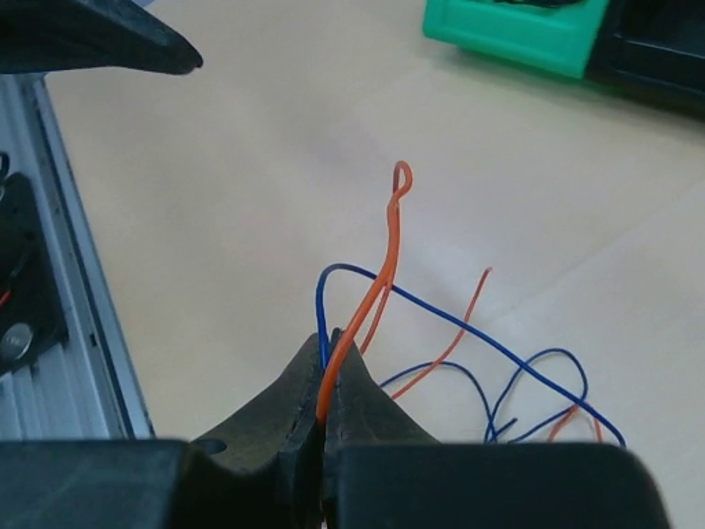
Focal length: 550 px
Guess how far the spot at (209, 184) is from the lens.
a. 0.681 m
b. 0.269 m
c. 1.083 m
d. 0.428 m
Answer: d.
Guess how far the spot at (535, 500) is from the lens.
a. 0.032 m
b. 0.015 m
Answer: a.
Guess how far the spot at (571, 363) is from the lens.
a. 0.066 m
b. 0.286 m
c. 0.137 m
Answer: b.
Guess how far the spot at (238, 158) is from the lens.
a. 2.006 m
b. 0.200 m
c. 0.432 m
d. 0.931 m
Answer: c.
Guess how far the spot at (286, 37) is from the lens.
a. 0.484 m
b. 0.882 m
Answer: a.
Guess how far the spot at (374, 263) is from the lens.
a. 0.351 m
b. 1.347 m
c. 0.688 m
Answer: a.
